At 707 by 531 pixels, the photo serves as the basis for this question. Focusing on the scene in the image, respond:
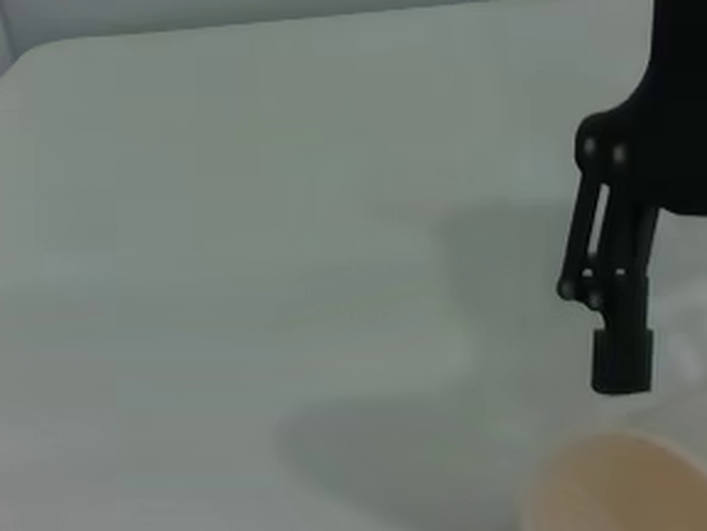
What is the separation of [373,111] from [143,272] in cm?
18.6

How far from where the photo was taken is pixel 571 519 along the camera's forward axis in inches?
15.98

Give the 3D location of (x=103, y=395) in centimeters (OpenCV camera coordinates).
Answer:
(-9.3, 4.9, 55.3)

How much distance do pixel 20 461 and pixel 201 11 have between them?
1.502ft

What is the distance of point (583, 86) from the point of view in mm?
761

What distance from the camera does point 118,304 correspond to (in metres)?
0.614

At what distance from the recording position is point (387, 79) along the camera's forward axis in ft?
2.641

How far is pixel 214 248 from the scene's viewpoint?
0.650 meters

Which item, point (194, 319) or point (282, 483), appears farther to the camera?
point (194, 319)

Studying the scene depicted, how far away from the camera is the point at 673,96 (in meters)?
0.390

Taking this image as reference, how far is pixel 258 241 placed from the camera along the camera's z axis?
2.140 ft

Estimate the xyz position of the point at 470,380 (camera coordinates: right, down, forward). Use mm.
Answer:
(41, 41, 533)

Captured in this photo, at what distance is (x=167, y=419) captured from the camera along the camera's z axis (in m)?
0.532

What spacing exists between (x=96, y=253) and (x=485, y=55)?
27.1 cm

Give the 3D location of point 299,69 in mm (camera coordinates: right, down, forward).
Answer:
(-30, -111, 838)

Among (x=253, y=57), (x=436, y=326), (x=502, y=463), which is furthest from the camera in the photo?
(x=253, y=57)

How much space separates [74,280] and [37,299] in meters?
0.020

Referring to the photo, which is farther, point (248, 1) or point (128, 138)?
point (248, 1)

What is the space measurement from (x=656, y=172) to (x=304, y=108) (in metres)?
0.407

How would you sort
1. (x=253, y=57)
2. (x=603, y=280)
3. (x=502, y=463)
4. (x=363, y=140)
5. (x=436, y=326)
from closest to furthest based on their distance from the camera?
(x=603, y=280) < (x=502, y=463) < (x=436, y=326) < (x=363, y=140) < (x=253, y=57)

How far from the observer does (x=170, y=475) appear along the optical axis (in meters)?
0.502

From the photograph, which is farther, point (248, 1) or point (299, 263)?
point (248, 1)

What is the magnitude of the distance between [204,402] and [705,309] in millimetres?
186
